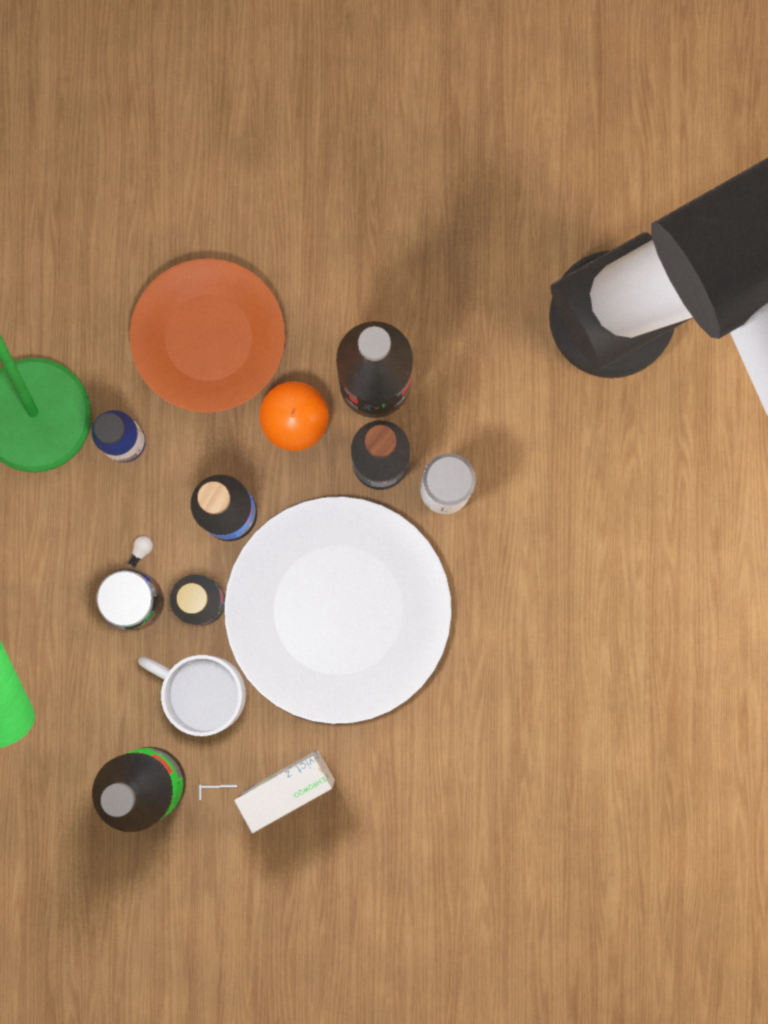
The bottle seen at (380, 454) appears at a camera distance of 7.0 ft.
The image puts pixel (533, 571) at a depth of 7.8 ft.
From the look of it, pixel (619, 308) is 6.9 ft from the camera.
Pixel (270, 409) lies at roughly 7.6 ft from the camera.
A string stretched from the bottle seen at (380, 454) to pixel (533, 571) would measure 1.0 ft.
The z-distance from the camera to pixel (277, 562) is 7.7 ft.
